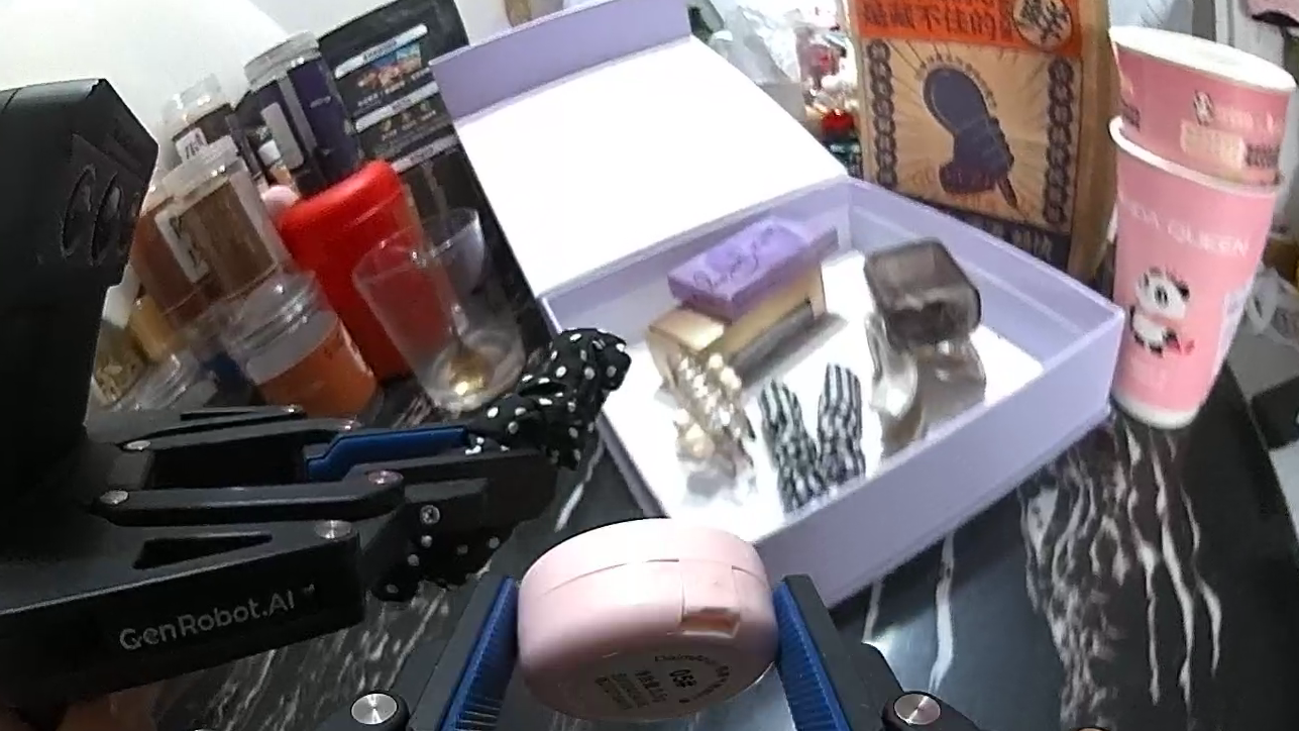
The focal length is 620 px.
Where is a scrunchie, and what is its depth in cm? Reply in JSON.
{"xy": [558, 379], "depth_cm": 17.0}
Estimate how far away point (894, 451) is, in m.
0.264
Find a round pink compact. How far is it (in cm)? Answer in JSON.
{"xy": [650, 623], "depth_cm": 9.4}
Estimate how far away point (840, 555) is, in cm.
20.9
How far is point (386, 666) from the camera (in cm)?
25.5
